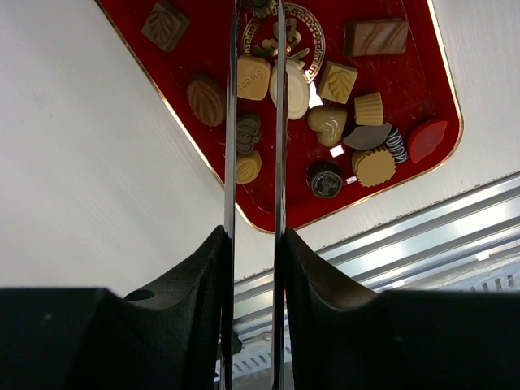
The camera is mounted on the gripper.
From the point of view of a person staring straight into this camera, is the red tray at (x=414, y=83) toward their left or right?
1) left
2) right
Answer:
1
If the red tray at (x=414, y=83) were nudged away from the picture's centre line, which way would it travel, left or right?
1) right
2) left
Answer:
1
